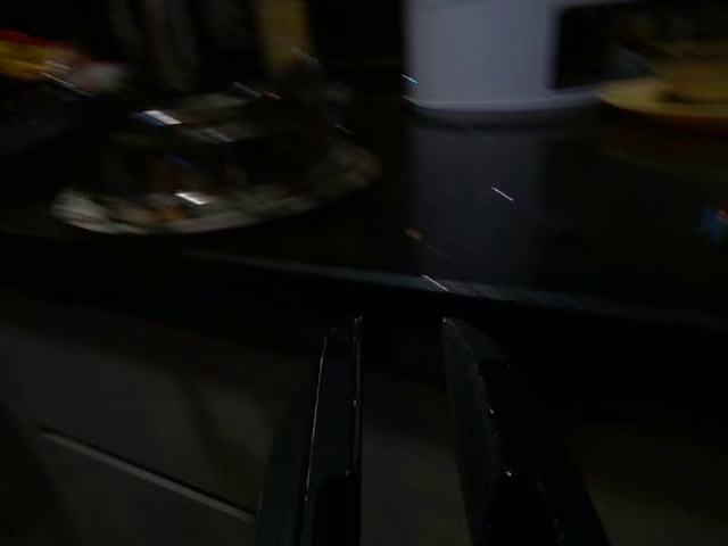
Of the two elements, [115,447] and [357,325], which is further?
[115,447]

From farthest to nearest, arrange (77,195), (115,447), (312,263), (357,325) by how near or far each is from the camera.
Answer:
(115,447), (77,195), (312,263), (357,325)

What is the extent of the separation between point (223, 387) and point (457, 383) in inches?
9.34

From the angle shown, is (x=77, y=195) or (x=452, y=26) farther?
(x=452, y=26)

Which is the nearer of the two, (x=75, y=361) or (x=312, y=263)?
(x=312, y=263)

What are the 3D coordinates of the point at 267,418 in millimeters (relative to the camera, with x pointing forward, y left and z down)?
(289, 60, 96)

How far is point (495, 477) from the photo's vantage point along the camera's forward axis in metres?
0.066

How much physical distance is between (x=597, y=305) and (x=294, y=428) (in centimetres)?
13.4

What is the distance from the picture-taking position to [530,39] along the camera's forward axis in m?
0.406

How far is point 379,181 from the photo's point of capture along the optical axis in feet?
1.041

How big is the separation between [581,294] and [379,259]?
0.086 meters

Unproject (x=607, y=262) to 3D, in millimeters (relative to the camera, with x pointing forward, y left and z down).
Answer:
(191, -103, -1)

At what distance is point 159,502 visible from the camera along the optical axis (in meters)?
0.409

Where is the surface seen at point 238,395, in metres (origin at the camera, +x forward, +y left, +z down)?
(0.291, 0.079, 0.083)

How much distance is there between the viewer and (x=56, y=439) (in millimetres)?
446

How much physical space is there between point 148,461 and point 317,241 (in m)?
0.280

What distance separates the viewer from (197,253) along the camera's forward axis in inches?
9.34

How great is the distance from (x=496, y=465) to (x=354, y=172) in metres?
0.248

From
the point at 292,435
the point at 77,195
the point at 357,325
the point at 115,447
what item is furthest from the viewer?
the point at 115,447

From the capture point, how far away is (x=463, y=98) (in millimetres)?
449

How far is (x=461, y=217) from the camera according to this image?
0.816 feet

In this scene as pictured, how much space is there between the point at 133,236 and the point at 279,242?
8.7 cm

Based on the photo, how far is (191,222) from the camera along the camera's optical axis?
0.250m
